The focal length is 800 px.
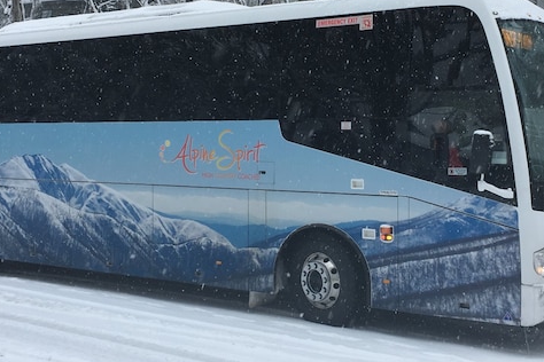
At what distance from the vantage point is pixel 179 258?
943 cm

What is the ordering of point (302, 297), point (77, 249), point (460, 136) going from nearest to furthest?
point (460, 136), point (302, 297), point (77, 249)

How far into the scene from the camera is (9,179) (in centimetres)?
1118

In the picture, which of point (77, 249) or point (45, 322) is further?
point (77, 249)

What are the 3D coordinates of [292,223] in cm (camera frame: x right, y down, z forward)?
(21, 45, 842)

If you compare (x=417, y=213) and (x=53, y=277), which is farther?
(x=53, y=277)

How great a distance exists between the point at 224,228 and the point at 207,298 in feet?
5.08

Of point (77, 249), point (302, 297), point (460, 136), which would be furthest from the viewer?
point (77, 249)

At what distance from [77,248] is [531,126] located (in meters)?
6.03

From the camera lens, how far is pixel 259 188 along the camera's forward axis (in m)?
8.66

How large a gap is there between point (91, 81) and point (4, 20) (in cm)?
2427

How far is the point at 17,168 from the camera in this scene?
11059 mm

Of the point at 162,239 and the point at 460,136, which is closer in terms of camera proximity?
the point at 460,136

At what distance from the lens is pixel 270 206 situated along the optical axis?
859 cm

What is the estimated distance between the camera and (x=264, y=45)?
867cm

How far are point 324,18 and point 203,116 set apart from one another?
185 cm

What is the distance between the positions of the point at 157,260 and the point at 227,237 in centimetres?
114

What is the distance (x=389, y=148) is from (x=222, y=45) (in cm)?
247

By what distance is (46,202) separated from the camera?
1076cm

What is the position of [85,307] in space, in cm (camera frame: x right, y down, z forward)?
(-213, 145, 936)

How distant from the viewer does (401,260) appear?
7.75 m

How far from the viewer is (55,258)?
424 inches

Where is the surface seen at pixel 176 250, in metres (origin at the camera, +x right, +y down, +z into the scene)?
(-1.12, 0.81, 9.45)
